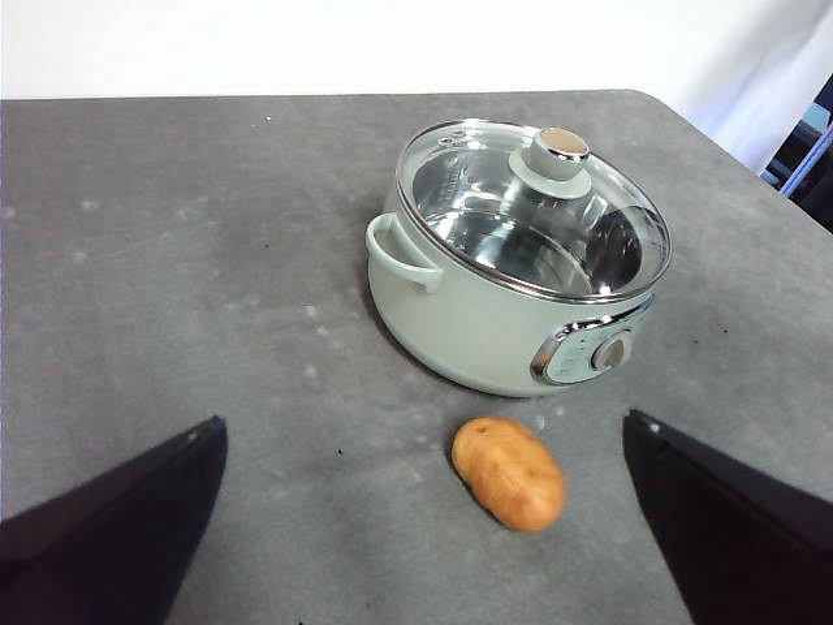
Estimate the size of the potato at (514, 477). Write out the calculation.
Real span ≈ 9.1 cm
Edges: (473, 419), (548, 525)
Apparent span = √((548 − 473)² + (525 − 419)²) = 130 px
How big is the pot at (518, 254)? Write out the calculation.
Real span ≈ 22.2 cm
Edges: (385, 204), (645, 311)
Apparent span = √((645 − 385)² + (311 − 204)²) = 281 px
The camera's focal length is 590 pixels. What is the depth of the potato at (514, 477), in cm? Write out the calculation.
Distance from the camera = focal length × real span / apparent span = 590 × 9.1 / 130 = 41.3 cm
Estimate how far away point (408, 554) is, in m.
0.406
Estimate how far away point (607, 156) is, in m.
0.896
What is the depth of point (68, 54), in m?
0.641
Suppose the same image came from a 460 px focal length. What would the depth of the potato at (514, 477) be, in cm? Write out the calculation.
Distance from the camera = focal length × real span / apparent span = 460 × 9.1 / 130 = 32.2 cm
